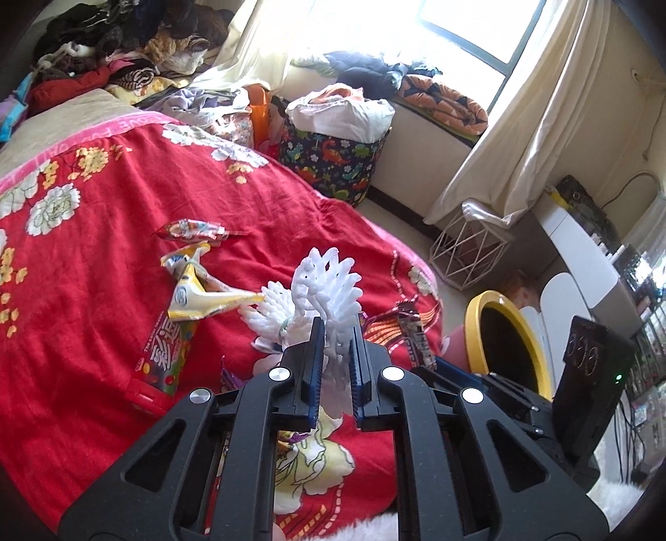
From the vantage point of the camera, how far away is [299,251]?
0.317 m

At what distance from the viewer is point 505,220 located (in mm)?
1024

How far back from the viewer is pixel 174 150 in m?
0.357

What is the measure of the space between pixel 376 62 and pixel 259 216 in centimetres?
144.2

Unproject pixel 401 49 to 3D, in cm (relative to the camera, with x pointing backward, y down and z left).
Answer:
(-141.3, -167.5, -53.8)

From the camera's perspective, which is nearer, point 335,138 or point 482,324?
point 482,324

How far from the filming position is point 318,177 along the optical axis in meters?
1.189

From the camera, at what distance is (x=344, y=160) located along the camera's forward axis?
110.1 centimetres

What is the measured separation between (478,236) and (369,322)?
1.195 meters

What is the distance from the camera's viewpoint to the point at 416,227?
5.124 feet

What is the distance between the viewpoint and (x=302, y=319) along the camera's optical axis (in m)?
0.132

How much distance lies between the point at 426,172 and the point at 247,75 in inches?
49.19

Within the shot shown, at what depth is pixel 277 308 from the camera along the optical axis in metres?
0.184

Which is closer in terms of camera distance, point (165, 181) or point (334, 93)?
point (165, 181)

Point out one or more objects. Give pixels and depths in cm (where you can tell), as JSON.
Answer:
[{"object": "white foam fruit net", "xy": [320, 286]}, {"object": "white wire basket", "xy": [470, 254]}, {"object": "white desk", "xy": [583, 249]}, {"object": "dinosaur-print fabric basket", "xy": [333, 162], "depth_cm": 111.8}, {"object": "red floral blanket", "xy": [104, 258]}]

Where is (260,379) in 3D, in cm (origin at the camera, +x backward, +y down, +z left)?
(-7.6, 3.8, 2.4)

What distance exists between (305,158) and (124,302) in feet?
3.696

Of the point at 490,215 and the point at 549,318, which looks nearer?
the point at 549,318
